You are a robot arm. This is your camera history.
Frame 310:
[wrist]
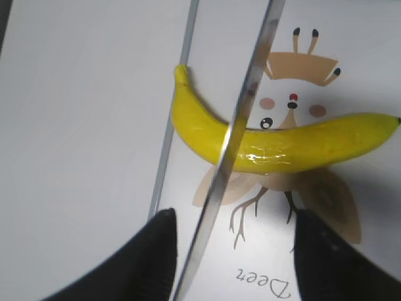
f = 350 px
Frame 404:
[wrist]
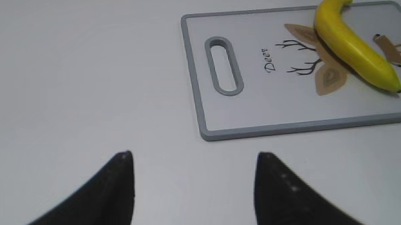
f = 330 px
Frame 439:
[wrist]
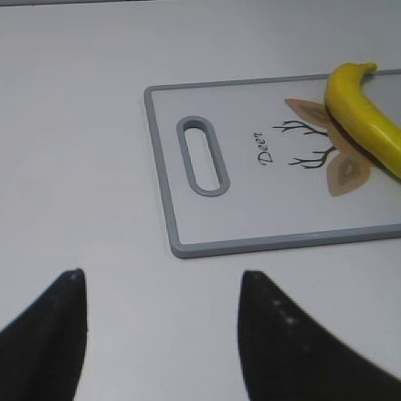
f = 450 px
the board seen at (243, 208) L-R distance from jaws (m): right 0.078
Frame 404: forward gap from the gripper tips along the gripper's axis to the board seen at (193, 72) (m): 0.321
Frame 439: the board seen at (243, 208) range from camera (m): 0.411
